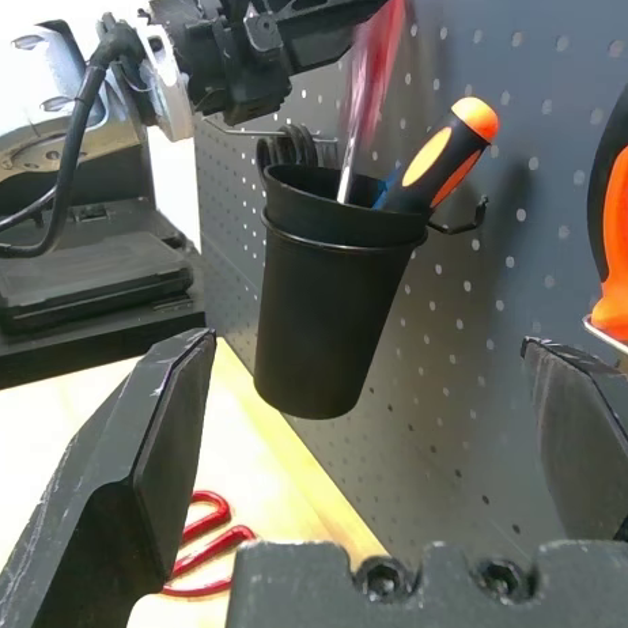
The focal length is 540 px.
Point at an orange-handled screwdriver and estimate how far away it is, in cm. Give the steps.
Position in the image: (460, 137)
Opposite edges: (405, 211), (485, 103)
Size in the image = sqrt((485 - 405)^2 + (211 - 103)^2) = 134 px
Actual size ≈ 5.5 cm
Depth = focal length * actual size / size in the image = 540 * 5.5 / 134 = 22.2 cm
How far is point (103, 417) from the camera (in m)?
0.09
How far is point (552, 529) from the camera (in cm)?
28.1
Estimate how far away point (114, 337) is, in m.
0.93
